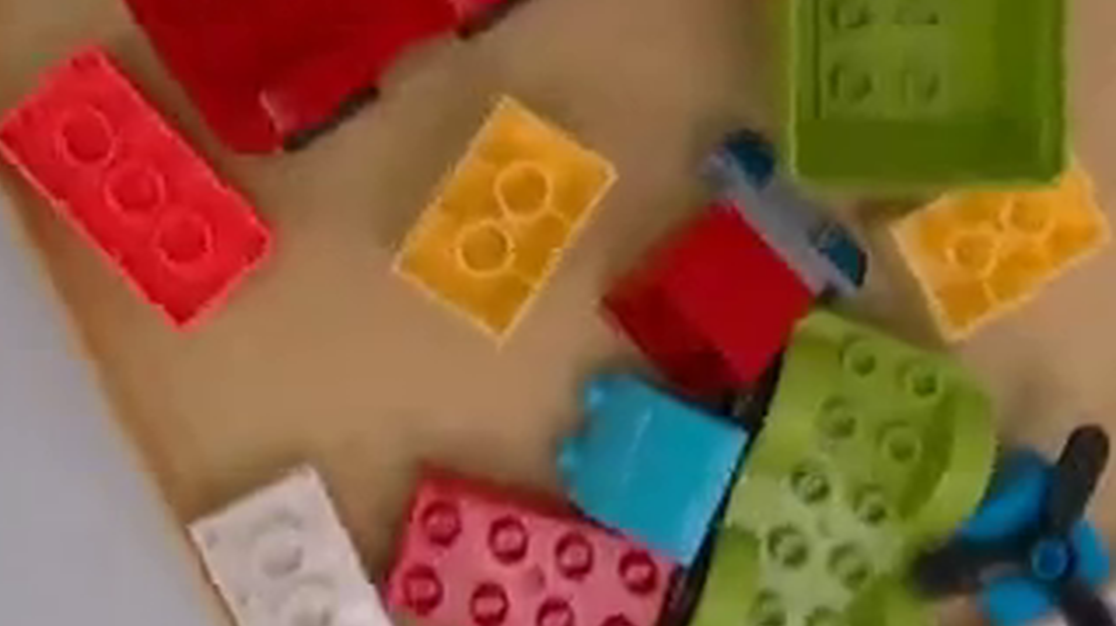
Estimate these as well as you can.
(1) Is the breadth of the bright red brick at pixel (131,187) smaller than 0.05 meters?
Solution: yes
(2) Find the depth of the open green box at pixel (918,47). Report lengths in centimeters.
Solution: 32.1 centimeters
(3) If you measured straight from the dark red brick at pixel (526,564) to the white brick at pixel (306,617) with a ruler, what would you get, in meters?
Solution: 0.053 meters
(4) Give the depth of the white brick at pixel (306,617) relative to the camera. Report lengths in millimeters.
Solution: 319 millimeters
